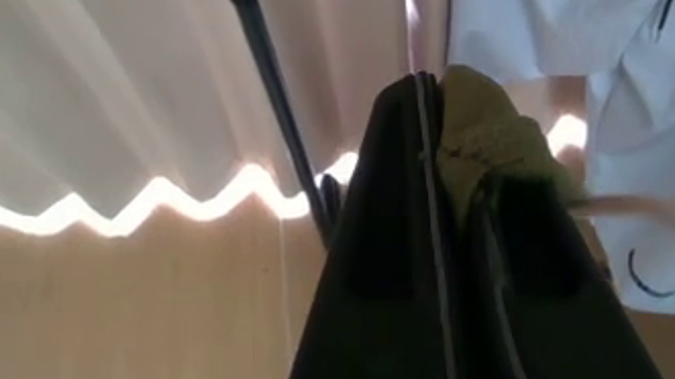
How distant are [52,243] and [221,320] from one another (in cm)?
41.5

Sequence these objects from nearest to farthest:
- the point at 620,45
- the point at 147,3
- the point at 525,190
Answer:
the point at 525,190 → the point at 620,45 → the point at 147,3

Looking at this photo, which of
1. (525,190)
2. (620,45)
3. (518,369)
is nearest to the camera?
(518,369)

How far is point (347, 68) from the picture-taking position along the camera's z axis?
1.08 metres

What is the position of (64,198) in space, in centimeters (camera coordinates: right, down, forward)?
(-55.9, 1.5, 140.8)

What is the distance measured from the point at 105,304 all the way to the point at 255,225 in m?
0.33

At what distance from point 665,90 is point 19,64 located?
87.3 centimetres

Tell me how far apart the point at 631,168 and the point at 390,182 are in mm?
799

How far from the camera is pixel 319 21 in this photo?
0.99m

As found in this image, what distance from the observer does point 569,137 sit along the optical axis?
1178 mm

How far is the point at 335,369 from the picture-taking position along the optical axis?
0.08 metres

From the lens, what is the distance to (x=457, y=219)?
98 mm

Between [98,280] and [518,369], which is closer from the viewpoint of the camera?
[518,369]

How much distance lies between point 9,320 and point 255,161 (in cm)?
57.8

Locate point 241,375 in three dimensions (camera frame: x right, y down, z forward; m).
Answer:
(-0.176, 0.340, 1.274)

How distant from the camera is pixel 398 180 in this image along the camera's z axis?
0.335 ft

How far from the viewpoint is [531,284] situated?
0.09 meters

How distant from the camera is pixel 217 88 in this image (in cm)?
112.3

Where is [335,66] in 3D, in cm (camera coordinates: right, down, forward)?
(-0.5, -20.6, 109.7)

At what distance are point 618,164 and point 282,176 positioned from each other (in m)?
0.70

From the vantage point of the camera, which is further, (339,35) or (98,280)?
(98,280)

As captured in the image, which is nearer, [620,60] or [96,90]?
[620,60]

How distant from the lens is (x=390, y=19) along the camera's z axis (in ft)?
3.04
